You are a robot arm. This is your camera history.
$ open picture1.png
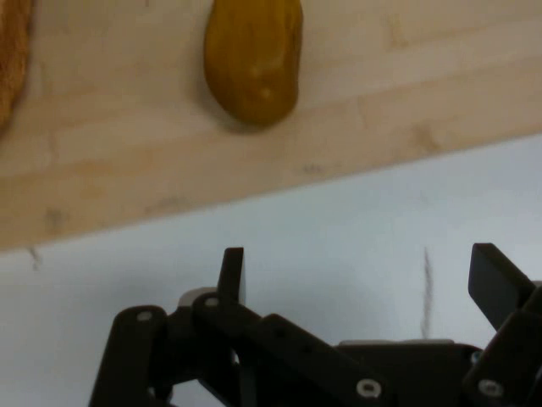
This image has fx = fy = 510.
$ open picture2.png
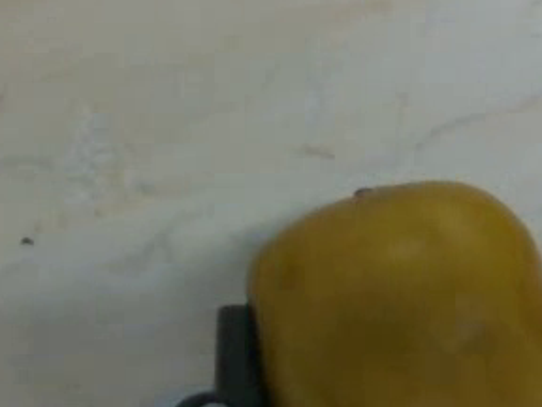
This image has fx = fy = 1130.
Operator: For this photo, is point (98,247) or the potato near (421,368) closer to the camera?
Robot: The potato near (421,368).
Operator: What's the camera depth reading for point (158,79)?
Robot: 0.221 meters.
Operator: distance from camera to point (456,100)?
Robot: 0.212 meters.
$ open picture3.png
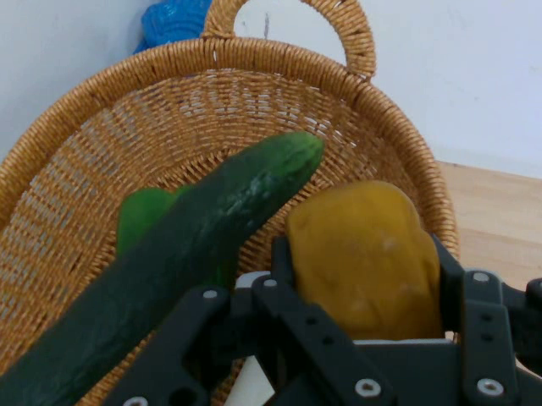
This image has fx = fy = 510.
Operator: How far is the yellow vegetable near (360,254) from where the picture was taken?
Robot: 0.154 meters.
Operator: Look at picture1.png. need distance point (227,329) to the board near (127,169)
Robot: 0.224 meters.
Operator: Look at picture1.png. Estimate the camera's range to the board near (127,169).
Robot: 0.325 meters.
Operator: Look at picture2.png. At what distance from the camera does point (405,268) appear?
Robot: 0.164 meters.
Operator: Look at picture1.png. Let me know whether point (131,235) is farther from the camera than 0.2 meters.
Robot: Yes.
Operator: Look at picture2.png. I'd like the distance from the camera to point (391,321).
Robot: 0.160 meters.
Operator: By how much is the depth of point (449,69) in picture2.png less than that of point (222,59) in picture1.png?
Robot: 0.071 meters.
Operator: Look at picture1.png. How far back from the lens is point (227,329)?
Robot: 0.123 meters.
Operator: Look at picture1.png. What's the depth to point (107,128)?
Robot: 0.332 meters.
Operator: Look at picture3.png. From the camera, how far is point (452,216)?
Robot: 0.262 meters.
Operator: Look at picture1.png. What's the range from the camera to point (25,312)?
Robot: 0.309 meters.
